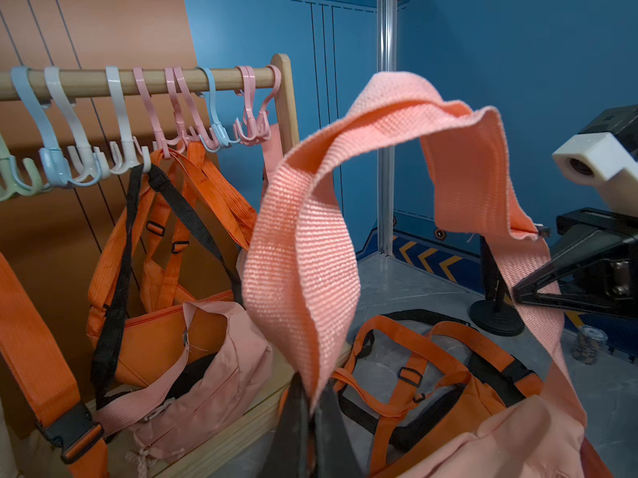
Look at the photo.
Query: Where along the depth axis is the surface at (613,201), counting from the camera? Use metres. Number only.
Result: 0.223
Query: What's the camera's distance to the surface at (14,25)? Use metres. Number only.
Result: 0.390
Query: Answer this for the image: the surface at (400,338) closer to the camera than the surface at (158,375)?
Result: no
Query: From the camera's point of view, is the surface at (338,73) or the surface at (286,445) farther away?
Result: surface at (338,73)
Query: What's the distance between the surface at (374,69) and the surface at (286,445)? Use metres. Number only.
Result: 0.982
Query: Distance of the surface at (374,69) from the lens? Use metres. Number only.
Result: 0.853
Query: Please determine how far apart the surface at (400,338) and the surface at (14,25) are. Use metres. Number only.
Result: 0.863
